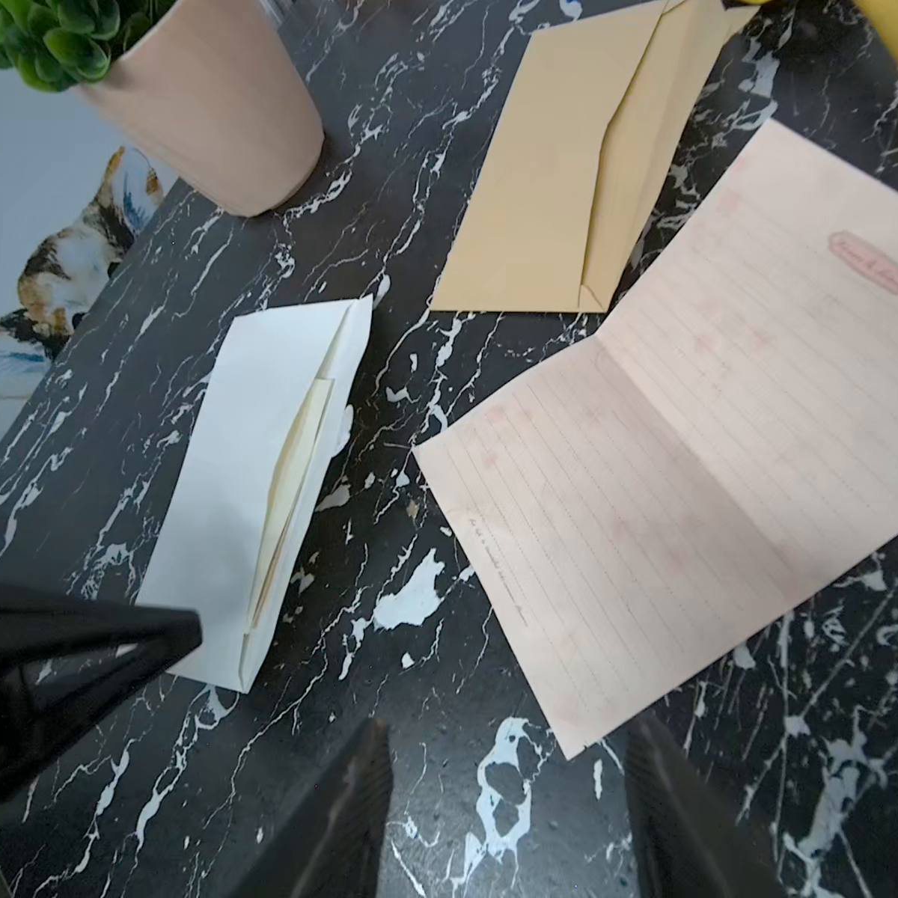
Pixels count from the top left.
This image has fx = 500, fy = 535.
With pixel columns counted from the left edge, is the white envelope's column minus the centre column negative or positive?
negative
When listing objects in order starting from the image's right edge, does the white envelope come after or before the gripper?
after
